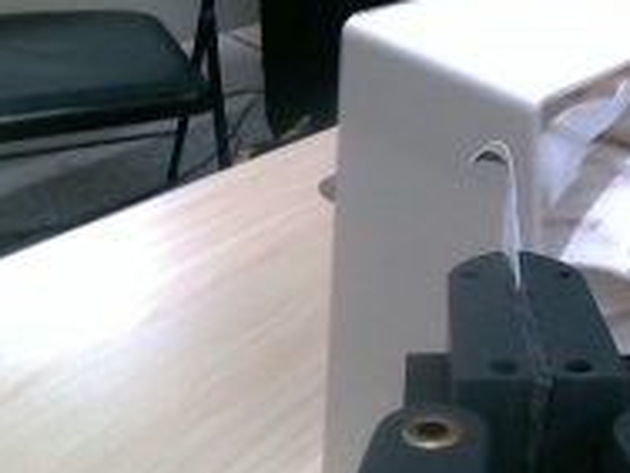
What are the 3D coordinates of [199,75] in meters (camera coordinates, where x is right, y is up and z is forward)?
(-0.195, 0.281, 1.342)

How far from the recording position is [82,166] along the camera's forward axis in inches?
71.54

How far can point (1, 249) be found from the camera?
155.0 centimetres

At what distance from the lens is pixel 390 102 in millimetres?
201

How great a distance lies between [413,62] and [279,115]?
5.355 ft

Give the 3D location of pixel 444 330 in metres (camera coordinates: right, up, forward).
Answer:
(0.040, -0.029, 0.222)

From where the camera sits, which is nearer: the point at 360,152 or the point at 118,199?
the point at 360,152

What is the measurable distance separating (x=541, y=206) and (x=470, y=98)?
3.2 cm

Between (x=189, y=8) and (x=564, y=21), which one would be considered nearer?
(x=564, y=21)

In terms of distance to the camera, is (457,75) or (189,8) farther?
(189,8)

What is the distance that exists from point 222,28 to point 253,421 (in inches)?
68.11

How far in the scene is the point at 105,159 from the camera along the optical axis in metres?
1.849

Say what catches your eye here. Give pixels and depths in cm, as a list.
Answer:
- box [450, 202]: 20.0 cm

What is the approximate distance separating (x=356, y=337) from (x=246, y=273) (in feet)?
0.844

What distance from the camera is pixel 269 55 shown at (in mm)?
1697

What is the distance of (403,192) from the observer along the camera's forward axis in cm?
21.2

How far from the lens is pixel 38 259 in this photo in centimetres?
51.0

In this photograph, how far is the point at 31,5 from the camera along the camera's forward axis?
1.594m
